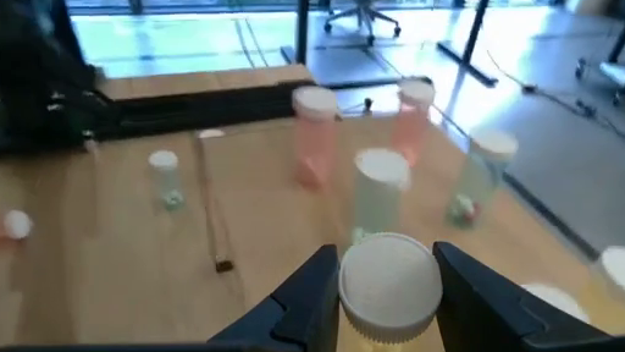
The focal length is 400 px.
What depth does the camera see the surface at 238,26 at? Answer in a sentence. The distance between the lens and the surface at 238,26 is 3.37 m.
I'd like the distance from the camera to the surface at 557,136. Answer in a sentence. The surface at 557,136 has a depth from the camera of 2.31 m.
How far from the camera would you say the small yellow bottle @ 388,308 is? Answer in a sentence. The small yellow bottle @ 388,308 sits 0.09 m from the camera.
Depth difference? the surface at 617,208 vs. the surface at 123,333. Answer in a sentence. Relative to the camera, the surface at 617,208 is deeper than the surface at 123,333 by 1.47 m.
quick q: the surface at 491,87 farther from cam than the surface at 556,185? Yes
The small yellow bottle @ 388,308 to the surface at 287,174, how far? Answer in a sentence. The small yellow bottle @ 388,308 and the surface at 287,174 are 0.20 m apart.
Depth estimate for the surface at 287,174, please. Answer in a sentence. The camera is separated from the surface at 287,174 by 0.28 m.
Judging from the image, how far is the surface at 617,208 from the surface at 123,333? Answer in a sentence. The surface at 617,208 and the surface at 123,333 sit about 2.22 m from each other.
